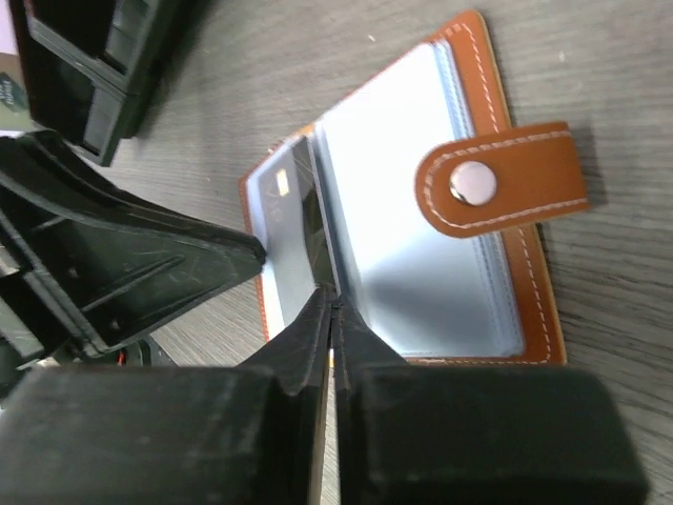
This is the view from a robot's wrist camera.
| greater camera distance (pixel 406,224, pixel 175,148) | Pixel 175,148 |
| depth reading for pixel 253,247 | 199 millimetres |
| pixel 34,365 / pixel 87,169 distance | 92 millimetres |
